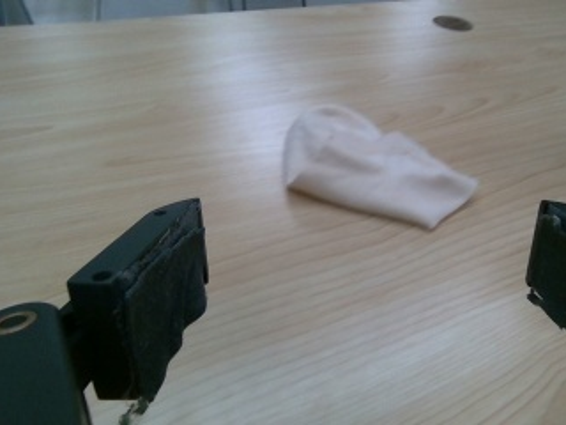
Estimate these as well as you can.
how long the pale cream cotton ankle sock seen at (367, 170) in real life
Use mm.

125

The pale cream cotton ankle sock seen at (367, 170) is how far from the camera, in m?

0.233

